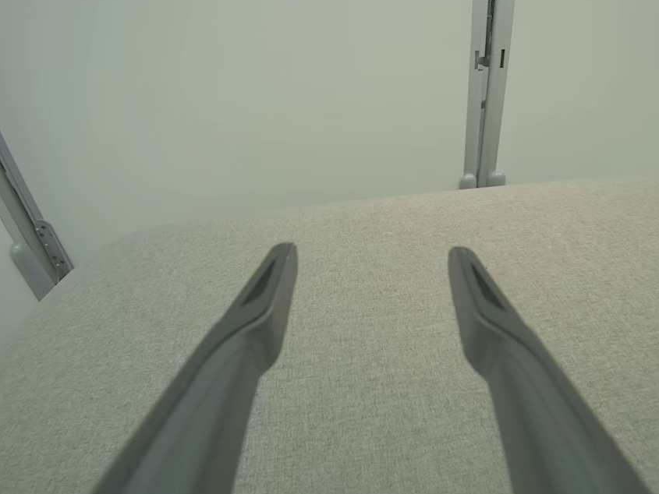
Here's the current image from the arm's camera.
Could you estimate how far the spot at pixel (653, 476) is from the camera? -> 18.3 cm.
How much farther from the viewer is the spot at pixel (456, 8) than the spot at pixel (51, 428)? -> The spot at pixel (456, 8) is 42.8 cm farther back.
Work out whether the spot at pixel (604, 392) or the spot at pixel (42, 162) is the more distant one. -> The spot at pixel (42, 162), I'd say.
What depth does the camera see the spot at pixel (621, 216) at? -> Its depth is about 38.1 cm.
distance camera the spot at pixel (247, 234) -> 44.8 cm from the camera.
